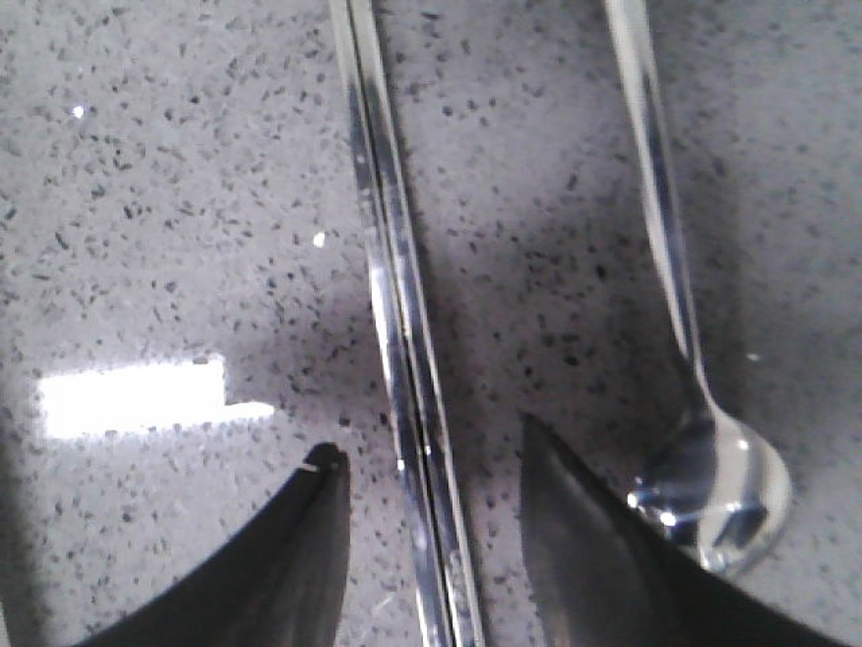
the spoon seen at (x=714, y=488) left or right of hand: Right
